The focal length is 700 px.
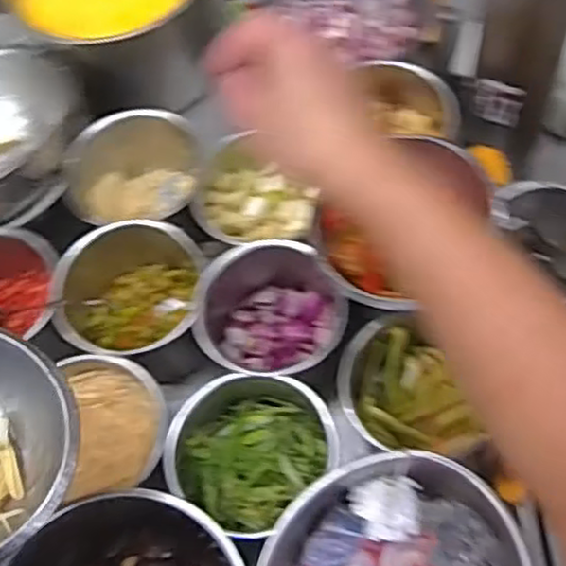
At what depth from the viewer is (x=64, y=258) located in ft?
1.960

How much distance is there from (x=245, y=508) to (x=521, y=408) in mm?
258

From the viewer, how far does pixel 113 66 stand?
720mm

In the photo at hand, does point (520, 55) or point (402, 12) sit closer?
point (520, 55)

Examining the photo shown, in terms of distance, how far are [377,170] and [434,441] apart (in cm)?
24.5

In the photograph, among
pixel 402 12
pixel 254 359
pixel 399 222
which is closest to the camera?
pixel 399 222

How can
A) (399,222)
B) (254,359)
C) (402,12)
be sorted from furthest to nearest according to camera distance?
(402,12)
(254,359)
(399,222)

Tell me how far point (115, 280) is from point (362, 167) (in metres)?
0.346

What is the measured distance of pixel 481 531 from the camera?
1.503 ft

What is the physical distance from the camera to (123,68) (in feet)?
2.376

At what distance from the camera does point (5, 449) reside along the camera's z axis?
445 mm

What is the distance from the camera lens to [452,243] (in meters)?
0.355

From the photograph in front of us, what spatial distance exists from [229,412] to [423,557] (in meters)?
0.193

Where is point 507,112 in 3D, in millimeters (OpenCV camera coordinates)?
(211, -156, 647)

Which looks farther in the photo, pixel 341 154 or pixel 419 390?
pixel 419 390

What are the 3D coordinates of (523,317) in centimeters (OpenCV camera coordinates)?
(12.0, 1.8, 33.4)

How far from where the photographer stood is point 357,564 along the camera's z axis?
46.8cm

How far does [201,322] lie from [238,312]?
2.87 inches

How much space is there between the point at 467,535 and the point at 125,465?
26.2 centimetres

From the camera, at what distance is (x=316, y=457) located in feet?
1.703

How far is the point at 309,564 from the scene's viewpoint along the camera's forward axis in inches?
18.73

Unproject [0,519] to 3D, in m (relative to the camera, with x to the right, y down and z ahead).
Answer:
(-0.162, 0.139, 0.413)

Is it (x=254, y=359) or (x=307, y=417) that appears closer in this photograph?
(x=307, y=417)
